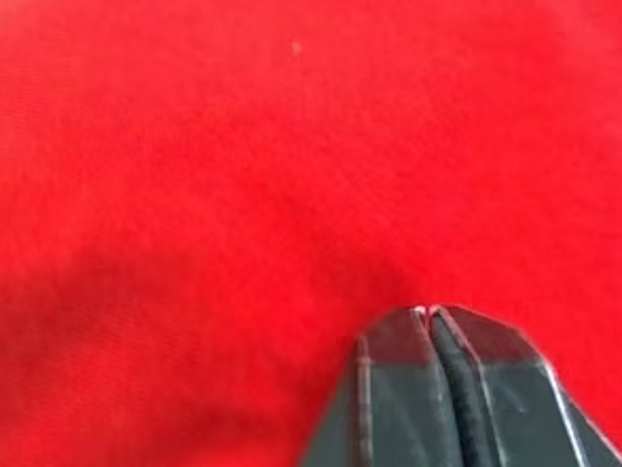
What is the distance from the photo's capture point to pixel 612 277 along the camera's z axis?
4.12 inches

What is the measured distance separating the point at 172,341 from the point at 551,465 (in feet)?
0.148

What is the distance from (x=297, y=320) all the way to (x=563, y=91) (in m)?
0.057

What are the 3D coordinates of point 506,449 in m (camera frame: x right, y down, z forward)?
(0.016, 0.017, 0.065)

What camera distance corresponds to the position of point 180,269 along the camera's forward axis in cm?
9.6

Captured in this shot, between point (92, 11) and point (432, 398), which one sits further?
point (92, 11)

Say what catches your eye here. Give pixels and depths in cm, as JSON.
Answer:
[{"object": "red cloth", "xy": [295, 182], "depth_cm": 10.4}]

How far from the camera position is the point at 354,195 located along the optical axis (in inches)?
4.15

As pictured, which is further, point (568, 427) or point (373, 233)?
point (373, 233)

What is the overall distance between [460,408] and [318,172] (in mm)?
44

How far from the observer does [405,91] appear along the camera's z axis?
0.119 m

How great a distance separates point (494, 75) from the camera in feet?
0.404

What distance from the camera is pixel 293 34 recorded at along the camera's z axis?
122 mm

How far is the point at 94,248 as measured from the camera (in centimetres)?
9.7

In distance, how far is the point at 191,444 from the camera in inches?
3.48

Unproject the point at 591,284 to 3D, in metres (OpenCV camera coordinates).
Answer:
(0.035, 0.006, 0.104)
